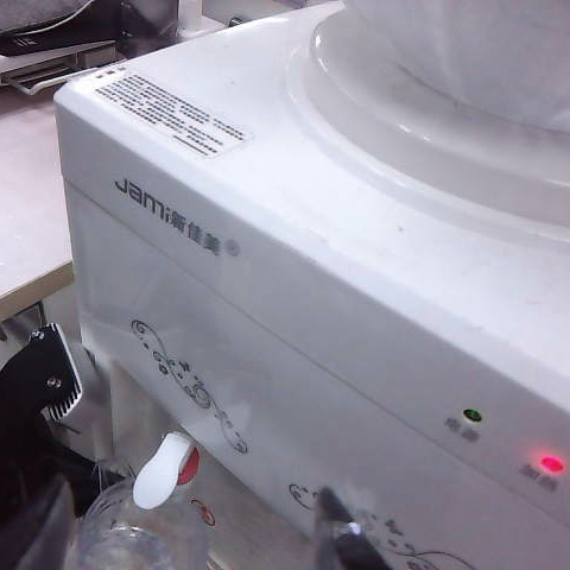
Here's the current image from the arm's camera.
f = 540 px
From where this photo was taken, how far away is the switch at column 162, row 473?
282 millimeters
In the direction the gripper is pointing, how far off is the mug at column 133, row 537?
118 millimeters
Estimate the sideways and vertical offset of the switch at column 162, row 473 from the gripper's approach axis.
left by 35 millimeters and down by 150 millimeters
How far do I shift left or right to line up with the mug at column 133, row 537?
left by 53 millimeters
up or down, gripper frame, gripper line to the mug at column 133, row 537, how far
down by 194 millimeters
